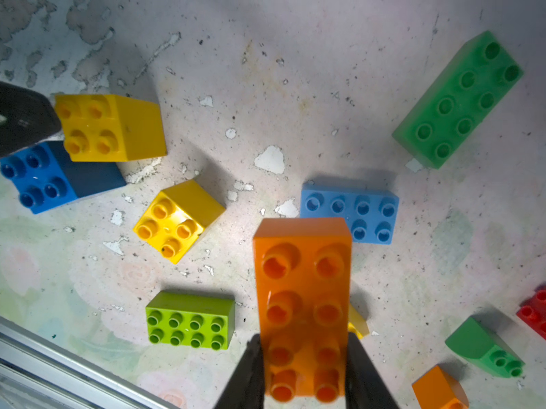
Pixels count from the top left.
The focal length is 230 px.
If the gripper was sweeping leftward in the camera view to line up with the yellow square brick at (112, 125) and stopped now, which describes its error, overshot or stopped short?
Stopped short
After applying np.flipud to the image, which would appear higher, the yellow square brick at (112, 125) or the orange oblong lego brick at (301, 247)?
The orange oblong lego brick
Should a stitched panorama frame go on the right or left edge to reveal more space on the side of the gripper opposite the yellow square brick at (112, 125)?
Right
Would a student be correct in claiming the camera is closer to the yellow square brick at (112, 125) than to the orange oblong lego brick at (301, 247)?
No
